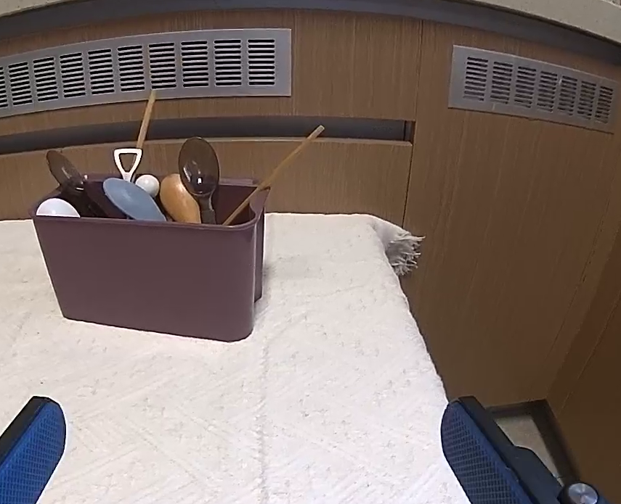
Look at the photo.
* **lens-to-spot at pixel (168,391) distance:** 0.298 meters
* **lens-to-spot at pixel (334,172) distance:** 0.547 meters
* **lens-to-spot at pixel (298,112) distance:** 0.506 meters
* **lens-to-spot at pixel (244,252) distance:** 0.314 meters
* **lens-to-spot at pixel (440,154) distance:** 0.548 meters
